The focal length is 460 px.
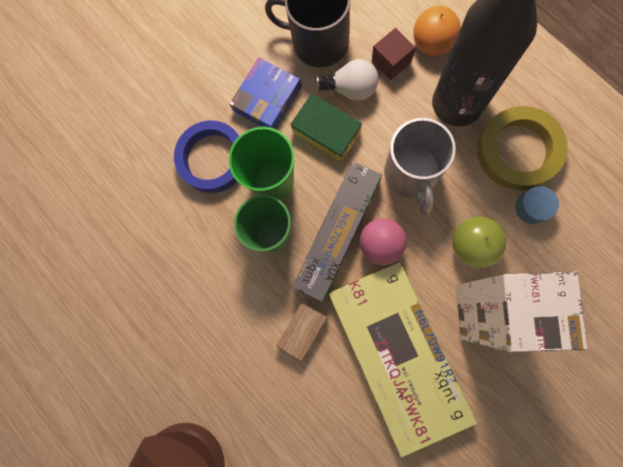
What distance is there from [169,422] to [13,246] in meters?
0.352

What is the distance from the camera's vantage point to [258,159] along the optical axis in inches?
25.51

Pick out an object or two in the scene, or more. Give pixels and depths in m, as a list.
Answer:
- box (337, 232): 0.620 m
- ball (383, 241): 0.589 m
- cylinder (536, 204): 0.615 m

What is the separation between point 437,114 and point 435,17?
0.129 metres

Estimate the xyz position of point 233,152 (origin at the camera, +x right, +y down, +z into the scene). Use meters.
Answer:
(-0.098, -0.102, 0.579)

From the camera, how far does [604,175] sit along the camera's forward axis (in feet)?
2.112

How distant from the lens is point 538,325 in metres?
0.431

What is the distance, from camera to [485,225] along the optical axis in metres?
0.586

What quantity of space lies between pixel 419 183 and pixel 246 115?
0.896 feet

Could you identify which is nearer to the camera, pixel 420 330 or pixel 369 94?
pixel 420 330

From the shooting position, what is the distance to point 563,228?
63.6 cm

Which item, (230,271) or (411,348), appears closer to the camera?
(411,348)

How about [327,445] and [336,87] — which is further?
[336,87]

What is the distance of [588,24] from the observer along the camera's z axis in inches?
57.45

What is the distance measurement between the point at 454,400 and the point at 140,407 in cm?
42.1

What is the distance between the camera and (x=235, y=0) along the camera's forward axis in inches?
28.73

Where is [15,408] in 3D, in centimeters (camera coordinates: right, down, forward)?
(-41.7, 24.6, 64.9)

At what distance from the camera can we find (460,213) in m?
0.649
